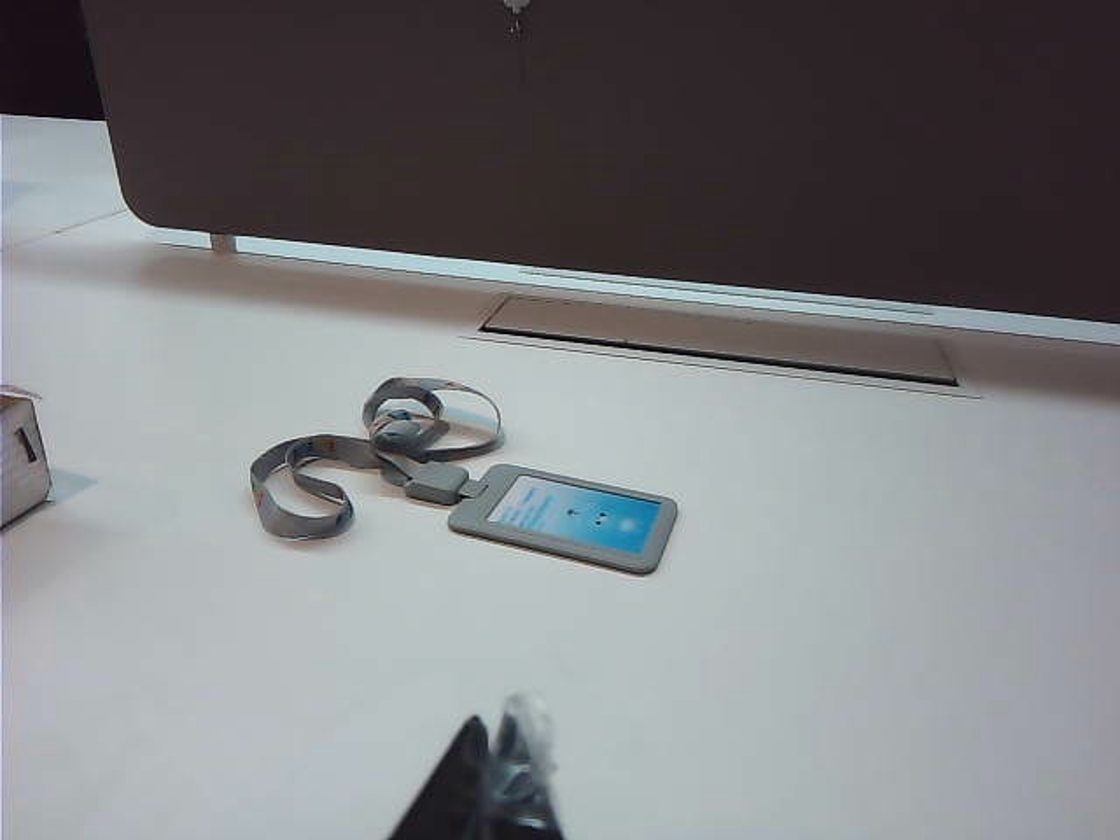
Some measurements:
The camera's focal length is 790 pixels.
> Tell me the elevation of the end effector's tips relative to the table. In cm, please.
I'd estimate 16.1 cm.
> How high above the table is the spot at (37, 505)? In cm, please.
It's 0.0 cm up.
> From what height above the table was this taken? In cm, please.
It's 23.8 cm up.
